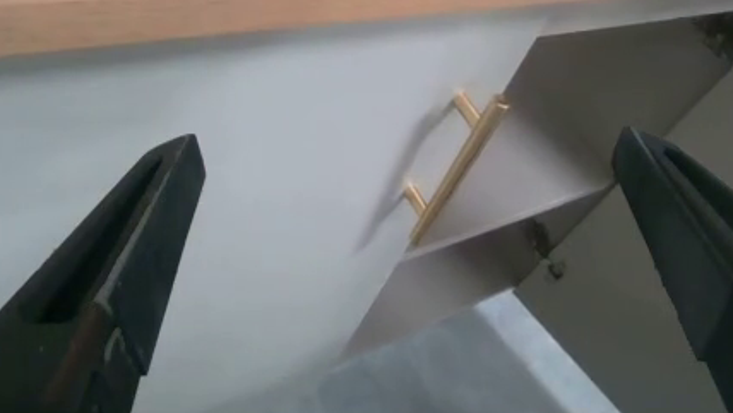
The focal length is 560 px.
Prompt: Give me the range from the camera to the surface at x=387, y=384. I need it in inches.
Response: I'd say 36in.

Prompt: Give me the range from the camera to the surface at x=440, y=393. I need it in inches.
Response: I'd say 37in.

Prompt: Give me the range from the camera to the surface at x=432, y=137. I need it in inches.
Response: I'd say 14in.

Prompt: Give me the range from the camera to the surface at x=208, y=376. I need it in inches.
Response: I'd say 20in.

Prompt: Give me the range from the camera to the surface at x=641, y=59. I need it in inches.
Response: I'd say 26in.

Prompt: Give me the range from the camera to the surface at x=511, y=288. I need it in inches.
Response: I'd say 36in.

